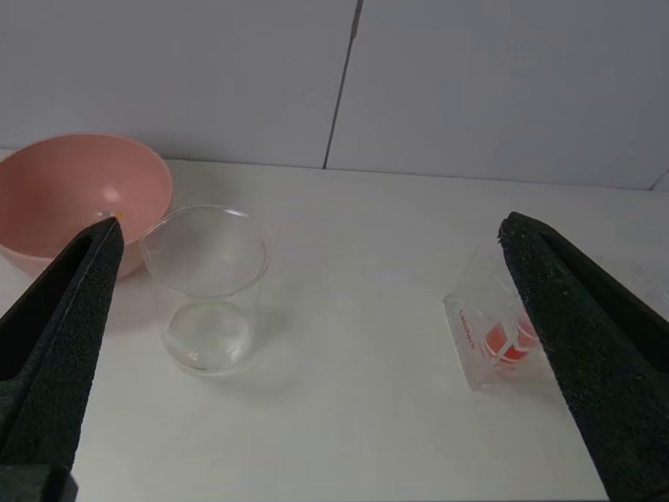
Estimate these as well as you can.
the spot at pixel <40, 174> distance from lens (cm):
38.6
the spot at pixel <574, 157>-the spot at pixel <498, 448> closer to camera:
spot at pixel <498, 448>
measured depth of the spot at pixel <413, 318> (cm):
43.1
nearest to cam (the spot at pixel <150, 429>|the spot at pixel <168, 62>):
spot at pixel <150, 429>
